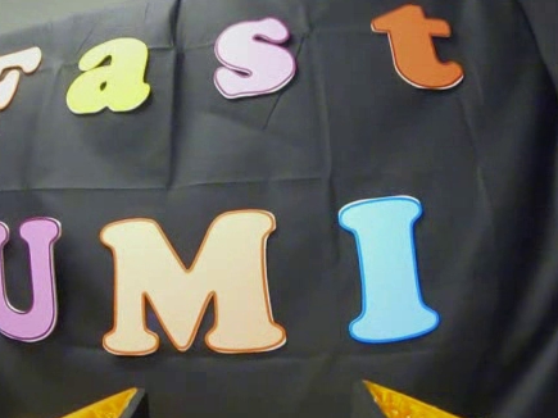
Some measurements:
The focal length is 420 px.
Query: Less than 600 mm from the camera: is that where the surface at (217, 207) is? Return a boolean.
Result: False
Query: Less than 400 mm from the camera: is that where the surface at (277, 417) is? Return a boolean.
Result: False
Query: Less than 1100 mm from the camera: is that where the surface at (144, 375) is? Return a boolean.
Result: True
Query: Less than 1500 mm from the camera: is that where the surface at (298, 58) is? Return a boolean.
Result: True
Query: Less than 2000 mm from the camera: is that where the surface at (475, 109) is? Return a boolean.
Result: True
